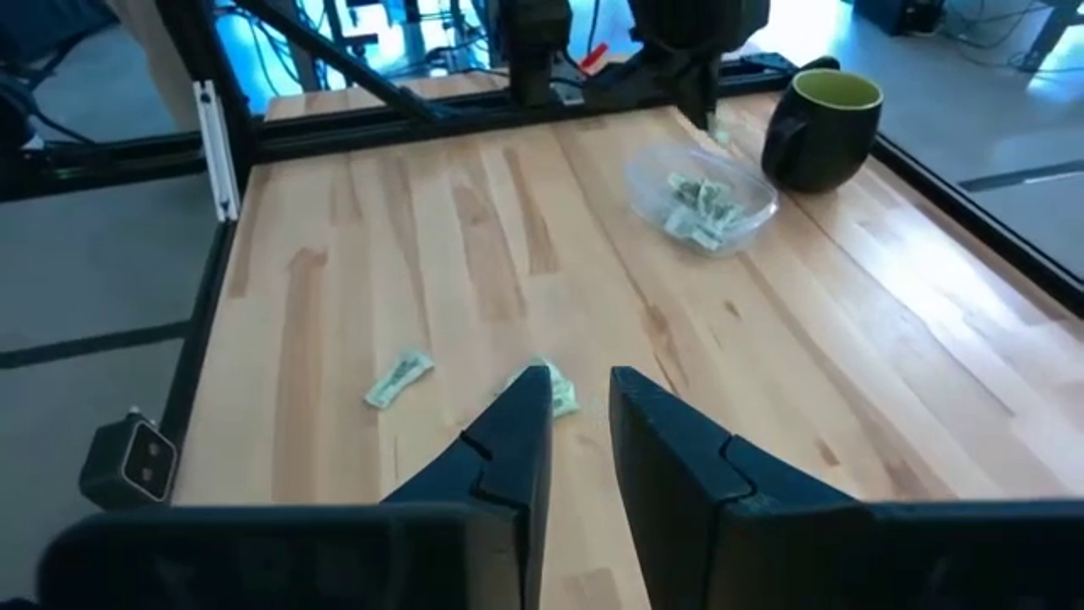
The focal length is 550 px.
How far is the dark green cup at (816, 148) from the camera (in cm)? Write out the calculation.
Physical span ≈ 12.5 cm
Opposite edges: (806, 192), (836, 72)
Apparent span = √((836 - 806)² + (192 - 72)²) = 124 px
Distance from the camera = focal length × physical span / apparent span = 550 × 12.5 / 124 = 55.4 cm
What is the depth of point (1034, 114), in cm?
249.4
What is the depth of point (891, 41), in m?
3.107
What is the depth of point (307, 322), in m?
0.484
